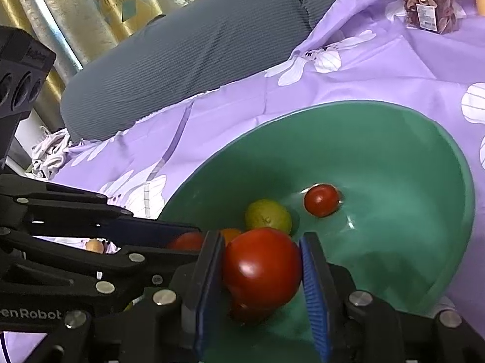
[request] Fingers open to 6 cm. Is the small red tomato seen at x=321, y=200 narrow enough for them? Write 1 for yes and 0 for no.
[reply] 1
[request] I'm trying to figure out the layout here. Is the green bowl seen at x=435, y=147 on the left or the right of the small red tomato seen at x=321, y=200 in the photo?
[reply] Right.
[request] Taking the green lemon seen at x=268, y=215 as reference, does the green bowl seen at x=435, y=147 lie to the right or left of it in the picture?
[reply] Right.
